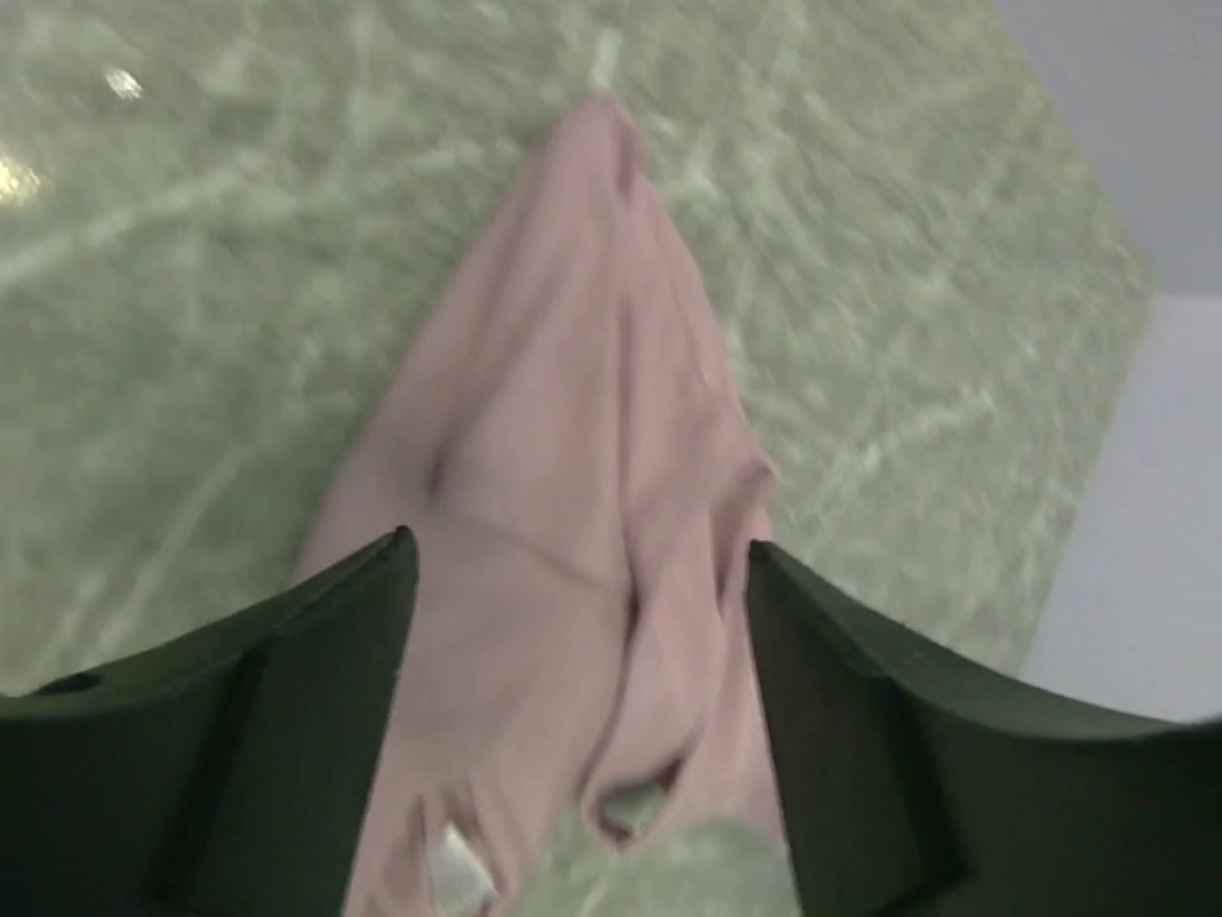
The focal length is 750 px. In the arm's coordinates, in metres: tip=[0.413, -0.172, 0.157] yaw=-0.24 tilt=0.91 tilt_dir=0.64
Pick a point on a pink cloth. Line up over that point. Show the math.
Pink cloth: pixel (558, 440)
Where the gripper would land: (329, 439)
Gap right in the picture ~ 0.091 m
Gap up in the picture ~ -0.009 m
Picture right, in the arm's axes = (cos(yaw), sin(yaw)) = (cos(-0.24), sin(-0.24)) = (0.971, -0.238)
Picture up, in the arm's axes = (-sin(yaw), cos(yaw)) = (0.238, 0.971)
Move = gap right * picture right + gap up * picture up = 0.091 * (0.971, -0.238) + (-0.009) * (0.238, 0.971) = (0.086, -0.030) m
Goal = tip + move = (0.413, -0.172) + (0.086, -0.030) = (0.499, -0.202) m
Length of the move = sqrt(0.086**2 + (-0.030)**2) = 0.091 m
Lined up before the move (within 0.02 m)? 0.091 >= 0.02, so no
